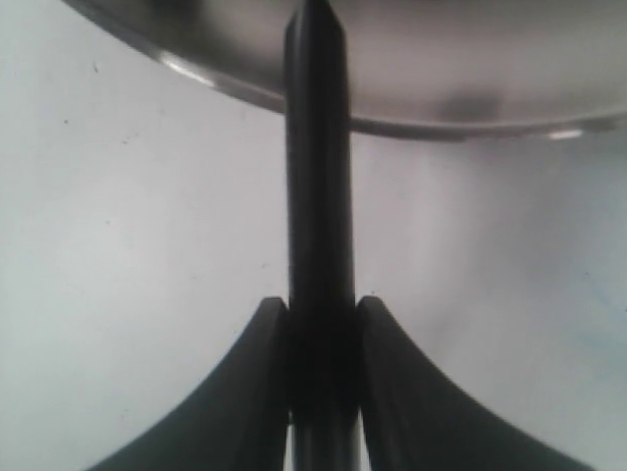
Seen from the camera, the point at (534, 236) lies at a depth of 12.7 centimetres.
Subtracting the depth of the point at (306, 400) from that of the point at (532, 381) gives 6.8 centimetres.
The point at (489, 350) is at a depth of 14.4 centimetres.
By my estimate, the point at (192, 126) is 12.8 centimetres from the camera.
The front-to-back separation from the point at (401, 238) back to the point at (107, 295) is 2.3 centimetres.
From the point at (192, 126) to the point at (401, 238) it is 6.1 centimetres.
The straight-line distance between the point at (489, 350) and the point at (534, 236) is 3.7 centimetres.
